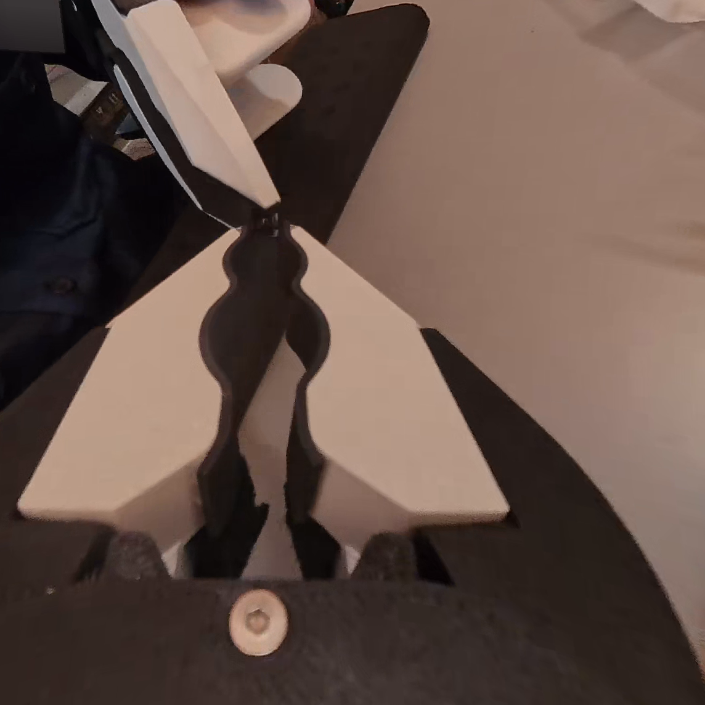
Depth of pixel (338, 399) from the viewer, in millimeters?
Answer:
82 millimeters
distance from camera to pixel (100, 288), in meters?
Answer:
0.296 meters
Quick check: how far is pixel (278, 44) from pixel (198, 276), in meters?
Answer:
0.087 meters
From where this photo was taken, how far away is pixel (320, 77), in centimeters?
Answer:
30.8 centimeters
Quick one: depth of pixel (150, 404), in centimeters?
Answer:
7.6 centimeters
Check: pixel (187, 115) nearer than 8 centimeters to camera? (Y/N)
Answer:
N
